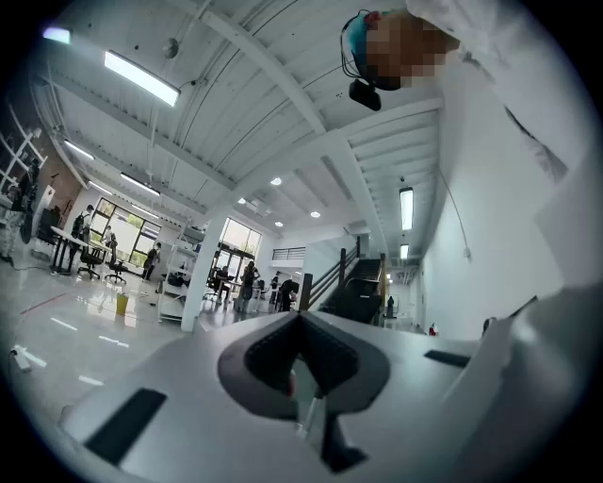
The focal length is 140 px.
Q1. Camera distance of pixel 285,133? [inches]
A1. 59.1

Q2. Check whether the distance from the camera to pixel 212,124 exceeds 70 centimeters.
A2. yes

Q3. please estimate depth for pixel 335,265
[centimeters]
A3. 439.2

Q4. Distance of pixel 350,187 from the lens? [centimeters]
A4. 195.5

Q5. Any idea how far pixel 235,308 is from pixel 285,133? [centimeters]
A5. 428.0

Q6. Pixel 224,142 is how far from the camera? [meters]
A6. 1.672

